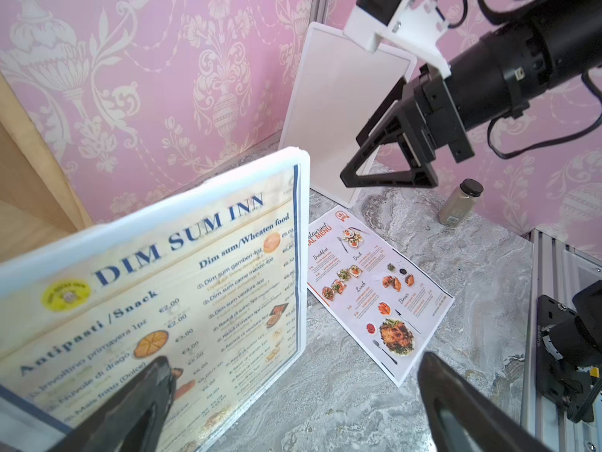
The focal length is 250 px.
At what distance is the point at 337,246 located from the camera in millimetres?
537

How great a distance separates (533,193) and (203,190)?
79.4 cm

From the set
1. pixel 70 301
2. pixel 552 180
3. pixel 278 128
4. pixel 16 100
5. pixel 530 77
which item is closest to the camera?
pixel 70 301

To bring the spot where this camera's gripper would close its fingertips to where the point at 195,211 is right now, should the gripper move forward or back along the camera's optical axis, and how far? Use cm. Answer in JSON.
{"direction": "forward", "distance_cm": 5.7}

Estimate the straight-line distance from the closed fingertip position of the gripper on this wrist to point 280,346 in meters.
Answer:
0.245

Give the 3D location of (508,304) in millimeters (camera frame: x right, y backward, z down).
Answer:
(407, -505, 144)

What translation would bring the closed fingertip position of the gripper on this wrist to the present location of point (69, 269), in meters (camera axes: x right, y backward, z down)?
(-0.105, -0.019, -0.030)

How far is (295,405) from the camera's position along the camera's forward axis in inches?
13.75

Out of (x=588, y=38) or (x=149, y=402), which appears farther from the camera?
(x=588, y=38)

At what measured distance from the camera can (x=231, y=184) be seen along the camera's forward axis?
16.5cm

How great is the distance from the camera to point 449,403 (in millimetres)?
79

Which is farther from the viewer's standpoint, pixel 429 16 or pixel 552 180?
pixel 552 180

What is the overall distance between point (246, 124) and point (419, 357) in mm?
627

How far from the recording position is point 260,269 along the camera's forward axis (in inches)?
8.77

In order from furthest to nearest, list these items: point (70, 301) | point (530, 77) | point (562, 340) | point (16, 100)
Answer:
point (562, 340) → point (530, 77) → point (16, 100) → point (70, 301)

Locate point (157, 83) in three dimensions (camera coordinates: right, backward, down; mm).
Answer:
(-253, -435, -234)

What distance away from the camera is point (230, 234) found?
181mm

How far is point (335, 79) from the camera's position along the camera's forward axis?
528mm

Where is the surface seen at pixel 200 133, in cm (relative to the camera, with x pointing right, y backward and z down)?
(-23.0, -56.8, -19.6)

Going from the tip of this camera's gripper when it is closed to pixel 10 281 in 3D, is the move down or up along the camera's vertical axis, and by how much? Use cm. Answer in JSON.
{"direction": "up", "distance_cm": 2.7}

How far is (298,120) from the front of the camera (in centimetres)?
59.3

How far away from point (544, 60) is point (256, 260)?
24.6cm

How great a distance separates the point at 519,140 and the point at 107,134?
0.848 m

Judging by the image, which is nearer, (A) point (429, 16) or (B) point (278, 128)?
(A) point (429, 16)

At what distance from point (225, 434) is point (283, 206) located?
29.3 centimetres

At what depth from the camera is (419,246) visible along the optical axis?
57.1 cm

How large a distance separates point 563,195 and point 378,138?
67.8cm
